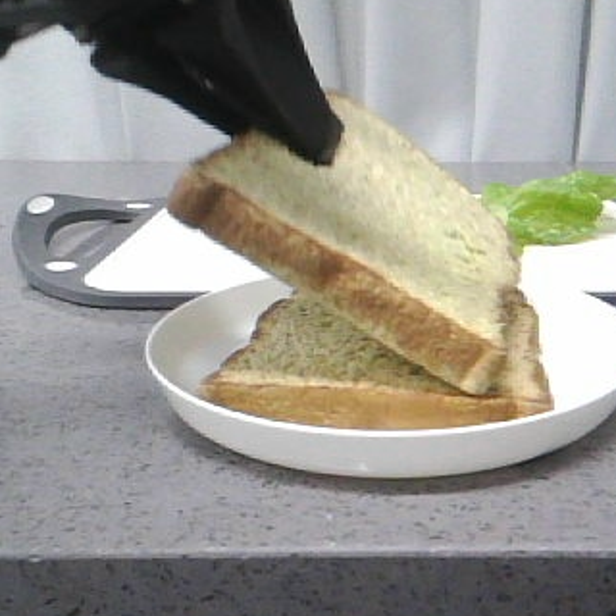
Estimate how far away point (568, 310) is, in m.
0.401
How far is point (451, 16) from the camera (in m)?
0.820
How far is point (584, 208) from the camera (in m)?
0.536
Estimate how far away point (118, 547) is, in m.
0.260
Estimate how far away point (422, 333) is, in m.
0.292
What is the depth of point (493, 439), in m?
0.281
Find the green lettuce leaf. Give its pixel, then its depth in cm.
(553, 206), 54.6 cm
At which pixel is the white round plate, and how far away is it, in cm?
(591, 353), 37.9 cm
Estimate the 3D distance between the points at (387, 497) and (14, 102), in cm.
71.7
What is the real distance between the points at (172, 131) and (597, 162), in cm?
37.7
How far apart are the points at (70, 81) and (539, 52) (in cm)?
41.1
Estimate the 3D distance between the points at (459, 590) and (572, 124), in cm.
66.3
